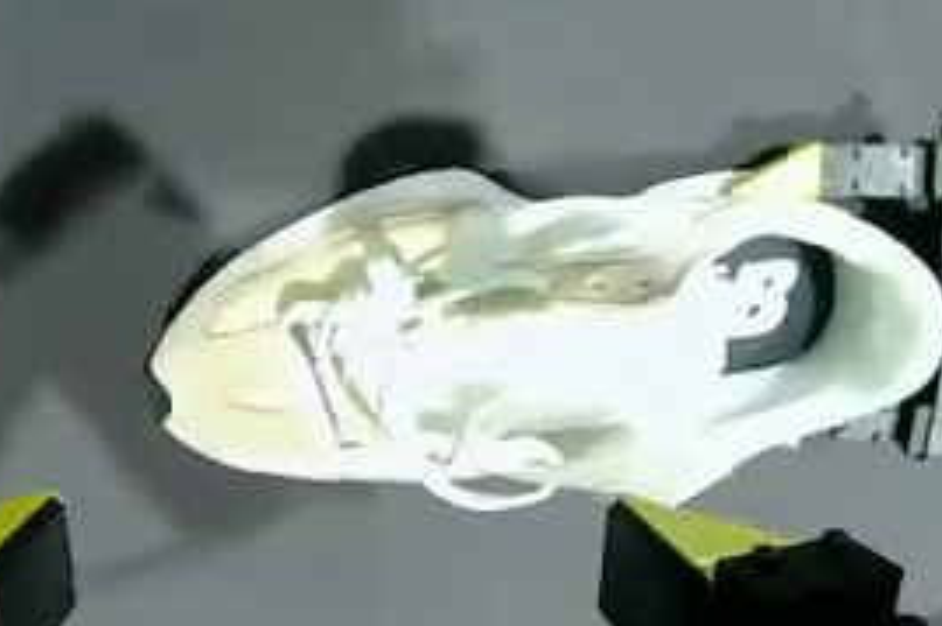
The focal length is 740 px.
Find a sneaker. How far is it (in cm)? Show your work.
Pixel: (453, 333)
Edges: (548, 199), (551, 490)
Apparent size = sqrt((551 - 548)^2 + (490 - 199)^2) = 291 px
Actual size: about 9.5 cm
Distance = focal length * actual size / apparent size = 740 * 9.5 / 291 = 24.2 cm
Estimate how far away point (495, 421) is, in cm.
22.9
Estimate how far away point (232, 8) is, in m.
0.292
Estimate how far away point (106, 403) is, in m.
0.321
